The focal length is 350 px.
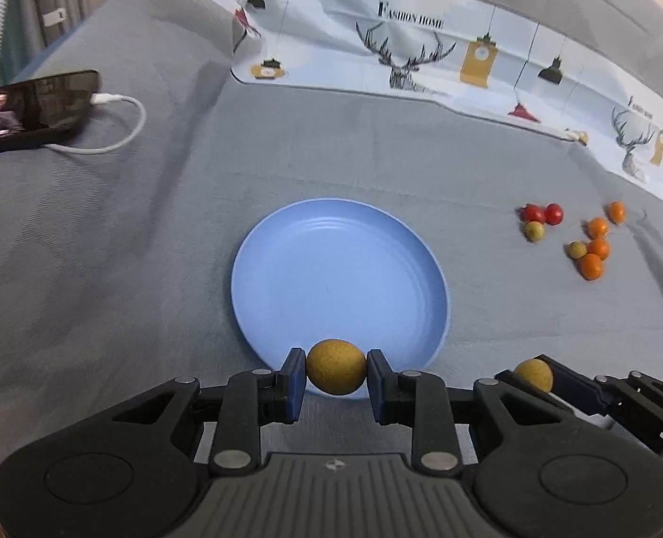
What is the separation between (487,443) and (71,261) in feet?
0.786

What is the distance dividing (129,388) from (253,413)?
19.4 cm

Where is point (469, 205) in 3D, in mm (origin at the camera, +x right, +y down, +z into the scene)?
(176, -82, 423)

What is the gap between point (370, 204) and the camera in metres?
0.355

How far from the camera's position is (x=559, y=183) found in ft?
1.615

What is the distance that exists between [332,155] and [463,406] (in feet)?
1.253

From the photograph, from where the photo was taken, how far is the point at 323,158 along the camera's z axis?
417 millimetres

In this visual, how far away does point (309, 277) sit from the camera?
1.058 feet

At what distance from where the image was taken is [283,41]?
1.705 feet

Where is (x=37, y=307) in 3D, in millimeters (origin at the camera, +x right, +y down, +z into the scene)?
(-171, 22, 151)

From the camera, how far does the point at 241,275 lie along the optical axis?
294 mm

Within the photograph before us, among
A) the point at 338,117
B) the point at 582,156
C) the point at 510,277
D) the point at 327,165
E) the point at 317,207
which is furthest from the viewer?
the point at 582,156

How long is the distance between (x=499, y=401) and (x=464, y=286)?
295 millimetres

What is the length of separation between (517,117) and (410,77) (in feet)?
0.709

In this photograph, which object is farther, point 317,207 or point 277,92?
point 277,92

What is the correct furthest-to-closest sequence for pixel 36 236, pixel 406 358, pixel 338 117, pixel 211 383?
pixel 338 117 > pixel 406 358 > pixel 211 383 > pixel 36 236

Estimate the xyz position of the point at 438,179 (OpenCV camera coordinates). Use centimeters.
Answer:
(13.9, -11.8, 43.6)

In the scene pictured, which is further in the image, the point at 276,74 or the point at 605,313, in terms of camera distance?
the point at 276,74

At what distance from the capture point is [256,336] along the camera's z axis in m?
0.276

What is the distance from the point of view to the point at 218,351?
0.274 meters

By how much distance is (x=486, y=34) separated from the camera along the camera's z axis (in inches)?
19.74

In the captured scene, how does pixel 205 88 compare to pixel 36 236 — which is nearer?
pixel 36 236

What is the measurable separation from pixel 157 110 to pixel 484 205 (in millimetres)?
397
